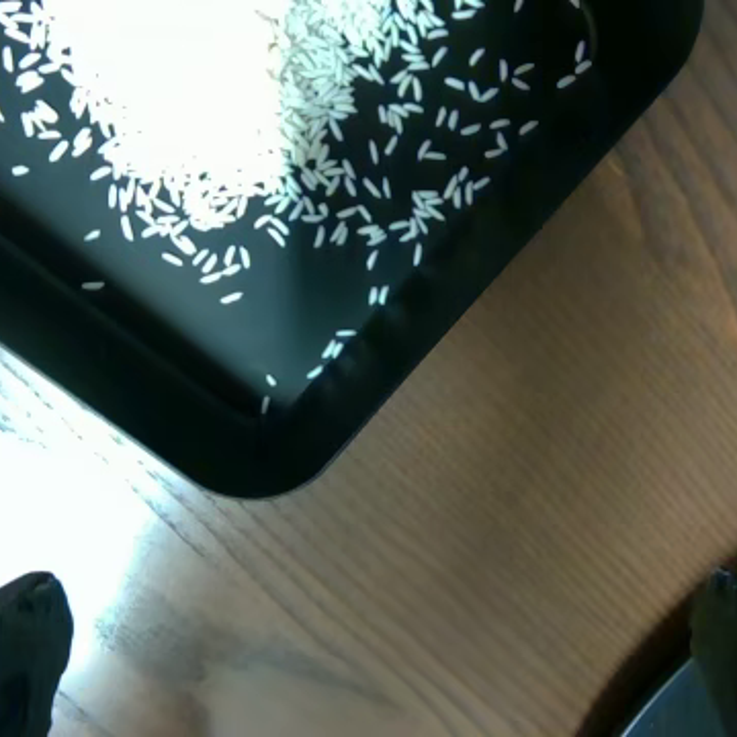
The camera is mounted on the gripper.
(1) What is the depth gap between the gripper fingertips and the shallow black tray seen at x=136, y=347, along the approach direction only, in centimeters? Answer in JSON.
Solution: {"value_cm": 11.2}
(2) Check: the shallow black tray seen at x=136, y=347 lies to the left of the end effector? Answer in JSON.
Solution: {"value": true}
